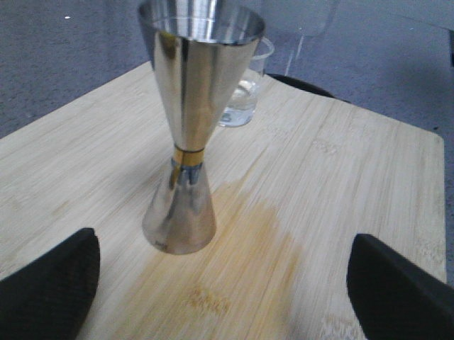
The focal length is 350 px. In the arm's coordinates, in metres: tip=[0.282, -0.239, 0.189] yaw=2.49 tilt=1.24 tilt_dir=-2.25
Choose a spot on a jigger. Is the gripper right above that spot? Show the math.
Jigger: pixel (201, 42)
Spot straight below the gripper: (210, 334)
Error right in the image ~ -0.016 m
Error up in the image ~ 0.038 m
Image right, in the arm's axes = (cos(yaw), sin(yaw)) = (cos(2.49), sin(2.49)) = (-0.795, 0.606)
Image up, in the arm's axes = (-sin(yaw), cos(yaw)) = (-0.606, -0.795)
Move = error right * image right + error up * image up = -0.016 * (-0.795, 0.606) + 0.038 * (-0.606, -0.795) = (-0.010, -0.040) m
Goal = tip + move = (0.282, -0.239) + (-0.010, -0.040) = (0.272, -0.279) m
Distance to move = sqrt((-0.010)**2 + (-0.040)**2) = 0.041 m
Lined up (within 0.02 m)? 0.041 >= 0.02, so no
